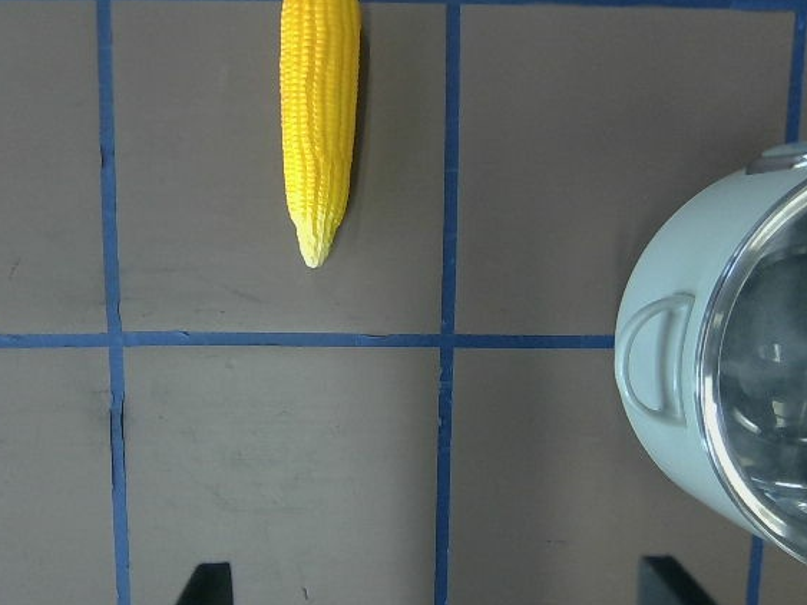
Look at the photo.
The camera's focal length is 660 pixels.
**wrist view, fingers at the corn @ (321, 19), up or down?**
The answer is up.

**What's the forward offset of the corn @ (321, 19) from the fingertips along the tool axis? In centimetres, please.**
Approximately 27.5 cm.

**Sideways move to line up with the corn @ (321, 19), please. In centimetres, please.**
About 4.7 cm to the left.

